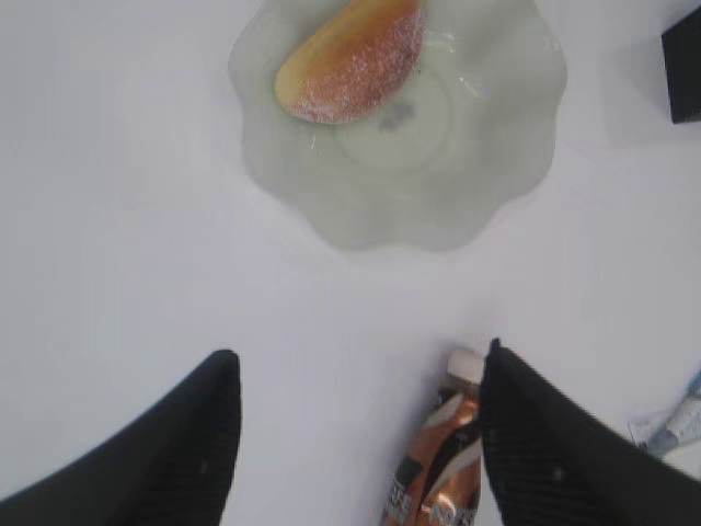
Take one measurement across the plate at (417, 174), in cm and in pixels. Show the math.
True span ≈ 20.1 cm
Opposite edges: (243, 124), (554, 124)
Span in pixels = 554 − 243 = 311 px
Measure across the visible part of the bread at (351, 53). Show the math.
True span ≈ 6.2 cm
Opposite edges: (326, 24), (389, 97)
Span in pixels = √((389 − 326)² + (97 − 24)²) = 96 px
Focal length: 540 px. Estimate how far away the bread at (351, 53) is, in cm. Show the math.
Distance = focal length × true span ÷ span in pixels = 540 × 6.2 ÷ 96 = 34.9 cm
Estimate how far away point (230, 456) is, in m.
0.111
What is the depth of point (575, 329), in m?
0.398
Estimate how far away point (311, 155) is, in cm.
38.8
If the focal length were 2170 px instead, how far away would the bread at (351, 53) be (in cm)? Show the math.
Distance = focal length × true span ÷ span in pixels = 2170 × 6.2 ÷ 96 = 140.1 cm
